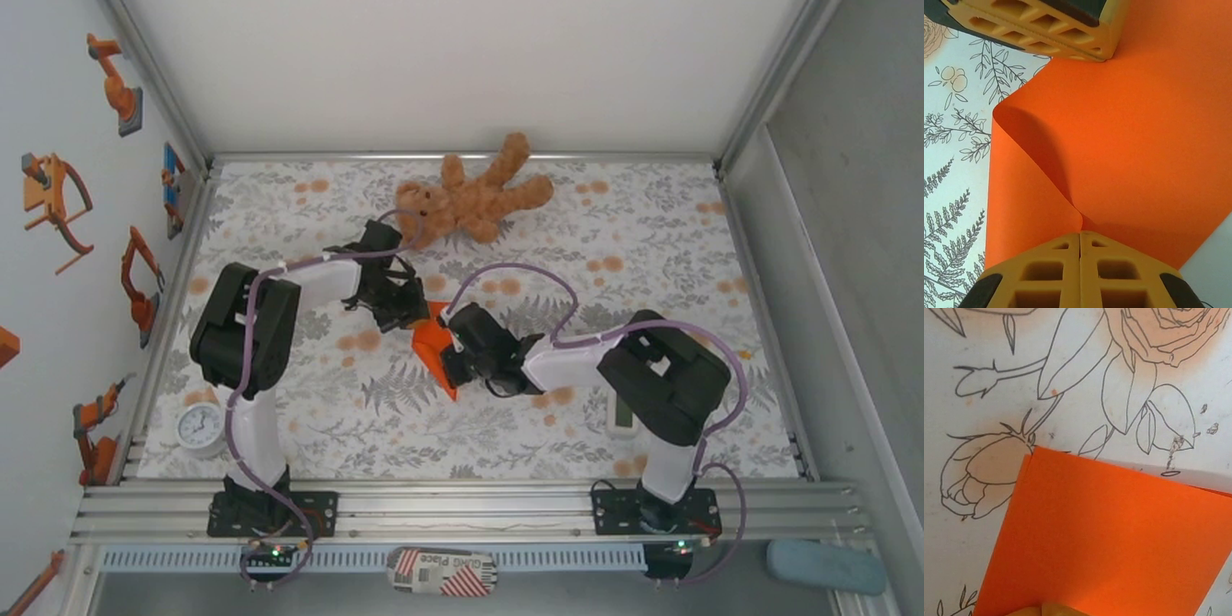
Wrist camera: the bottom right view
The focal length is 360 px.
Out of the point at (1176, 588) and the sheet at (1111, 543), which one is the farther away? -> point at (1176, 588)
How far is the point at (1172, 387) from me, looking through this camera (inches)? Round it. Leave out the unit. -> 4
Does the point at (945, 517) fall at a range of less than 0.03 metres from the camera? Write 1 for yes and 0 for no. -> 0
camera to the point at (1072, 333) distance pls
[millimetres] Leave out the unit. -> 67
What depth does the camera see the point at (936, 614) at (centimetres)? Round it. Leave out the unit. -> 7
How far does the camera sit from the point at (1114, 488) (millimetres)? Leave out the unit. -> 88
